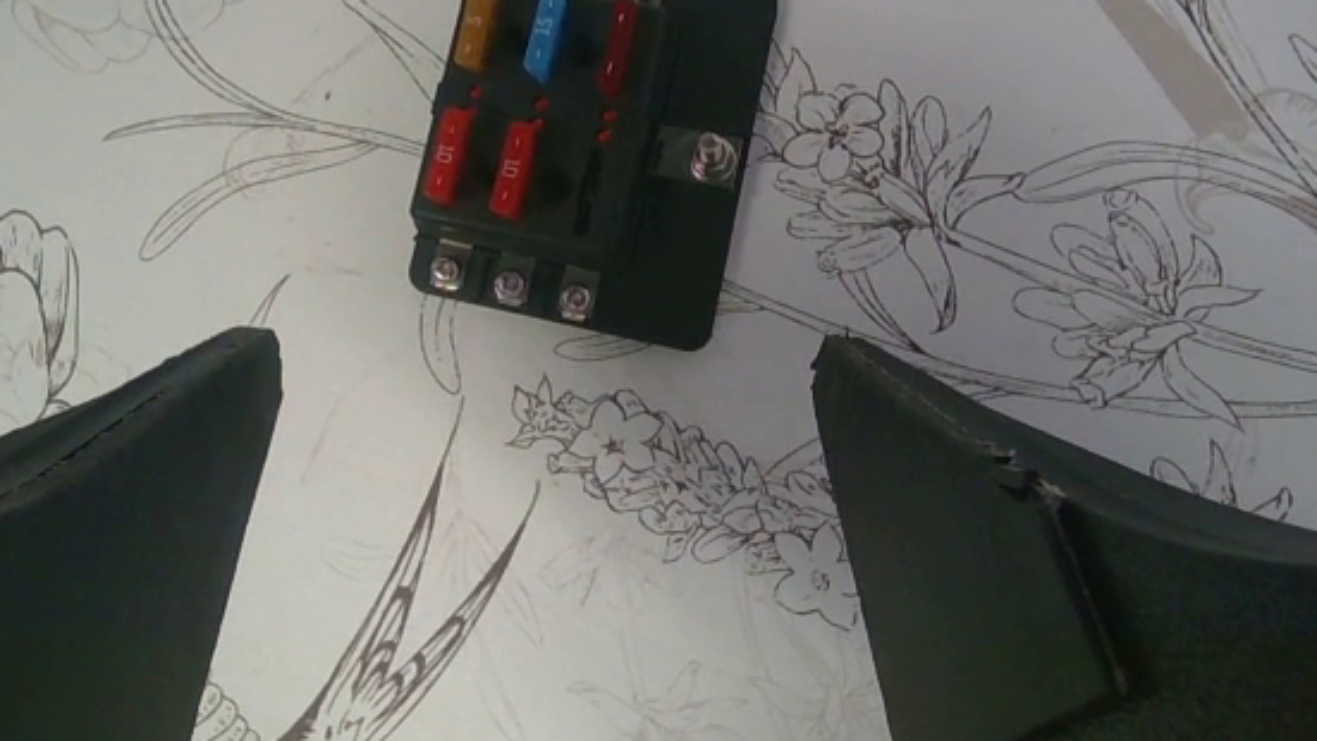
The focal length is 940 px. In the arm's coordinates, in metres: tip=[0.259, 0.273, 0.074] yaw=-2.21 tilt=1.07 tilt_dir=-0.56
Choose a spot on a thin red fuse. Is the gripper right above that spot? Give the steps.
Thin red fuse: pixel (512, 182)
Spot straight below the gripper: (579, 375)
Error right in the picture: about -0.009 m
Error up in the picture: about 0.037 m
Picture right, in the arm's axes = (cos(yaw), sin(yaw)) = (cos(-2.21), sin(-2.21)) = (-0.597, -0.803)
Picture up, in the arm's axes = (-sin(yaw), cos(yaw)) = (0.803, -0.597)
Move = error right * picture right + error up * picture up = -0.009 * (-0.597, -0.803) + 0.037 * (0.803, -0.597) = (0.035, -0.015) m
Goal = tip + move = (0.259, 0.273) + (0.035, -0.015) = (0.294, 0.258) m
Length of the move = sqrt(0.035^2 + (-0.015)^2) = 0.038 m
Lined up (within 0.02 m)? 0.038 >= 0.02, so no
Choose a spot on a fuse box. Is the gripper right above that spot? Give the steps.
Fuse box: pixel (596, 99)
Spot straight below the gripper: (579, 375)
Error right in the picture: about 0.007 m
Error up in the picture: about 0.058 m
Picture right, in the arm's axes = (cos(yaw), sin(yaw)) = (cos(-2.21), sin(-2.21)) = (-0.597, -0.803)
Picture up, in the arm's axes = (-sin(yaw), cos(yaw)) = (0.803, -0.597)
Move = error right * picture right + error up * picture up = 0.007 * (-0.597, -0.803) + 0.058 * (0.803, -0.597) = (0.042, -0.040) m
Goal = tip + move = (0.259, 0.273) + (0.042, -0.040) = (0.301, 0.233) m
Length of the move = sqrt(0.042^2 + (-0.040)^2) = 0.058 m
Lined up (within 0.02 m)? 0.058 >= 0.02, so no
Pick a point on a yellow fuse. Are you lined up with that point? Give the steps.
Yellow fuse: pixel (474, 34)
Spot straight below the gripper: (579, 375)
Error right in the picture: about -0.018 m
Error up in the picture: about 0.070 m
Picture right, in the arm's axes = (cos(yaw), sin(yaw)) = (cos(-2.21), sin(-2.21)) = (-0.597, -0.803)
Picture up, in the arm's axes = (-sin(yaw), cos(yaw)) = (0.803, -0.597)
Move = error right * picture right + error up * picture up = -0.018 * (-0.597, -0.803) + 0.070 * (0.803, -0.597) = (0.067, -0.027) m
Goal = tip + move = (0.259, 0.273) + (0.067, -0.027) = (0.326, 0.246) m
Length of the move = sqrt(0.067^2 + (-0.027)^2) = 0.072 m
Lined up (within 0.02 m)? 0.072 >= 0.02, so no
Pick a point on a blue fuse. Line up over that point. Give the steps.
Blue fuse: pixel (543, 46)
Spot straight below the gripper: (579, 375)
Error right in the picture: about -0.003 m
Error up in the picture: about 0.065 m
Picture right, in the arm's axes = (cos(yaw), sin(yaw)) = (cos(-2.21), sin(-2.21)) = (-0.597, -0.803)
Picture up, in the arm's axes = (-sin(yaw), cos(yaw)) = (0.803, -0.597)
Move = error right * picture right + error up * picture up = -0.003 * (-0.597, -0.803) + 0.065 * (0.803, -0.597) = (0.054, -0.036) m
Goal = tip + move = (0.259, 0.273) + (0.054, -0.036) = (0.313, 0.237) m
Length of the move = sqrt(0.054^2 + (-0.036)^2) = 0.065 m
Lined up before moving (within 0.02 m)? 0.065 >= 0.02, so no
